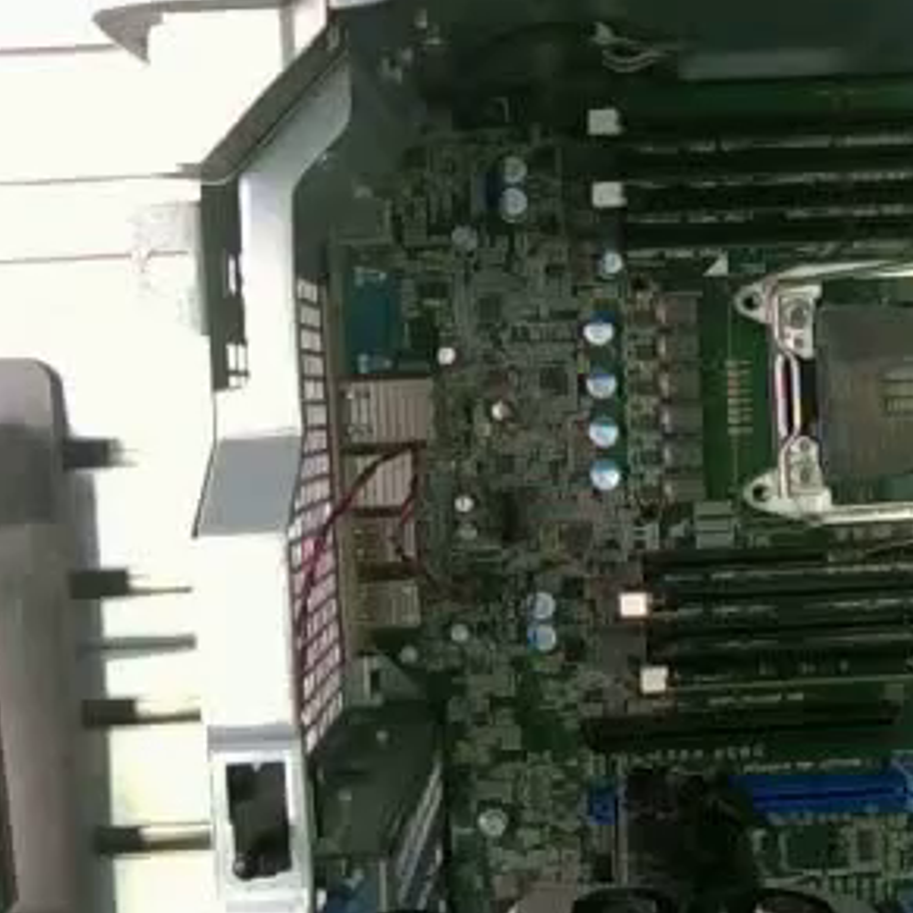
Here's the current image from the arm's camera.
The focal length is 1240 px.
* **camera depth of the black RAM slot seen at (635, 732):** 36.0 cm
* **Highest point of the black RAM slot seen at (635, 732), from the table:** 1.9 cm
